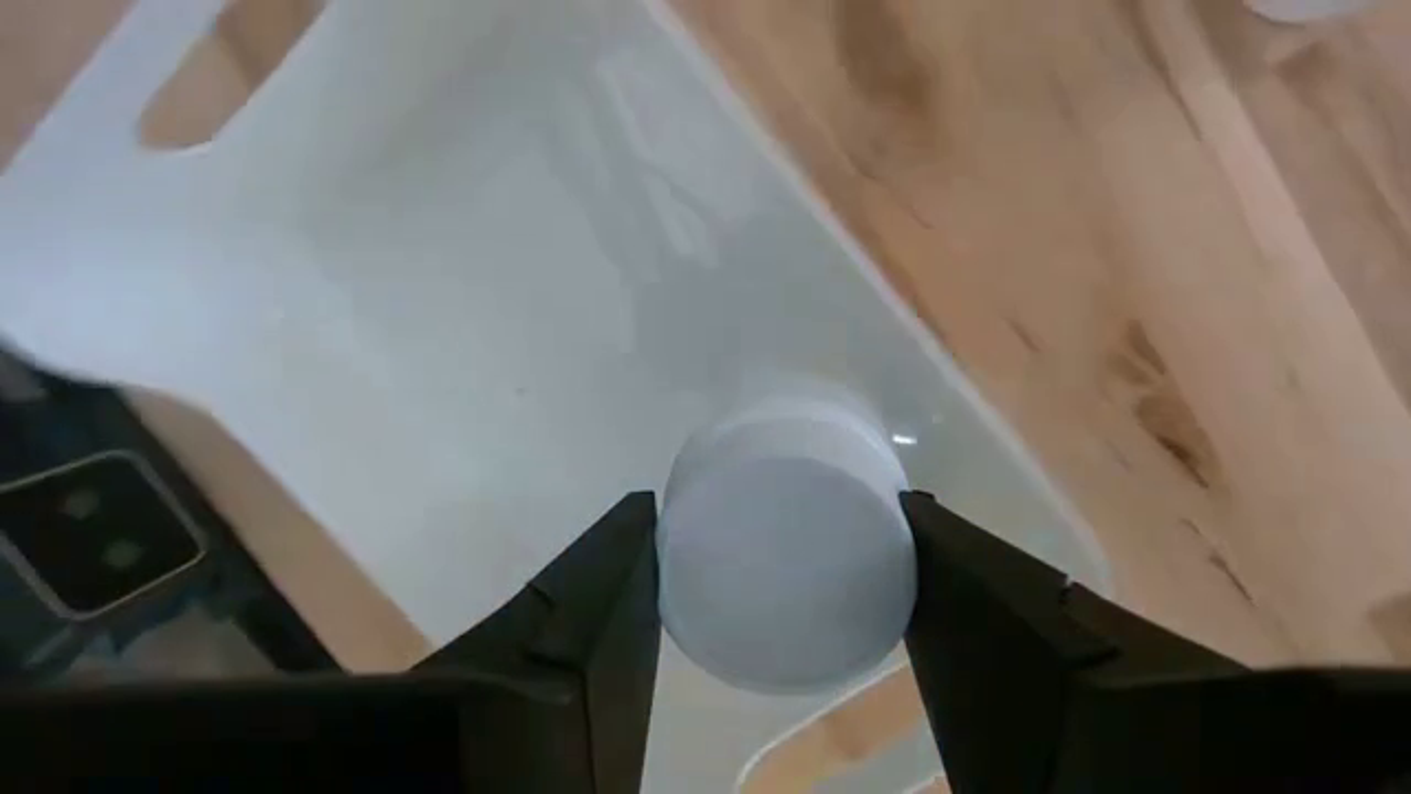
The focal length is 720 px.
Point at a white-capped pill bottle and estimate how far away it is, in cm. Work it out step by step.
Position in the image: (781, 552)
Edges: (658, 537), (911, 537)
Span in the image = 911 - 658 = 253 px
Actual span ≈ 3.3 cm
Distance from the camera = focal length × actual span / span in the image = 720 × 3.3 / 253 = 9.4 cm
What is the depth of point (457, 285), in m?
0.205
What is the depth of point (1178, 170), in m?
0.179
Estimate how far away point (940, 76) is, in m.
0.181
